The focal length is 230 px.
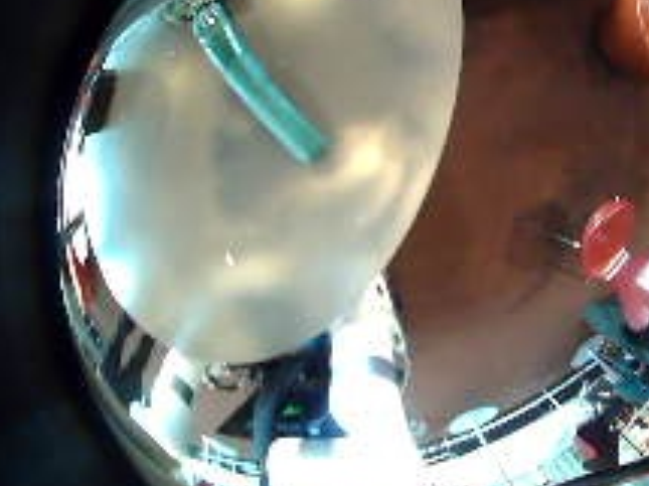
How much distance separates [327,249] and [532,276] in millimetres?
1494

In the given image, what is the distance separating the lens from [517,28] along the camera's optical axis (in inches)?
20.86

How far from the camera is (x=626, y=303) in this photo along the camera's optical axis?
356 millimetres

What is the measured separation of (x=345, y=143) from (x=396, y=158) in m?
0.06

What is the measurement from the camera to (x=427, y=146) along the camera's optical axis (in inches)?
9.20

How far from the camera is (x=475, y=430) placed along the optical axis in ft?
6.46

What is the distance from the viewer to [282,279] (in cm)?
34.4

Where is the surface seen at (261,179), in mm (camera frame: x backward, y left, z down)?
(-294, 81, -72)

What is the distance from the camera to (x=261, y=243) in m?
0.33

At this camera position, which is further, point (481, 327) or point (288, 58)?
point (481, 327)

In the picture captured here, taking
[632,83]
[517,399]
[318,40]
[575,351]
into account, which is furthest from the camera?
[517,399]

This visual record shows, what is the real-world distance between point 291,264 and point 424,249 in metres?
0.95

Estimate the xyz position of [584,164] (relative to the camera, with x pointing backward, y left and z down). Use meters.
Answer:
(-0.646, -1.418, -0.477)

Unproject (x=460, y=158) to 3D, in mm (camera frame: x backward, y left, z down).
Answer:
(-879, -588, -404)

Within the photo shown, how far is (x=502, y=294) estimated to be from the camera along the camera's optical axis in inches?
44.64

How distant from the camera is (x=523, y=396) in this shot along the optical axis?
1701 millimetres

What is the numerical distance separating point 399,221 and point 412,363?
1591 millimetres

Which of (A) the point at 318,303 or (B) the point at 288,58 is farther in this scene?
(A) the point at 318,303

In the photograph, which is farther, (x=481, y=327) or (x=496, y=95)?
(x=481, y=327)

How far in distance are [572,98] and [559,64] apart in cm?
21.2

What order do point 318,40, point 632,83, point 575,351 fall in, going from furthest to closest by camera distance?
point 575,351 → point 632,83 → point 318,40

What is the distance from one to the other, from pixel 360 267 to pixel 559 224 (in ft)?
4.68

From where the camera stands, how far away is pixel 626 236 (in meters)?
0.41
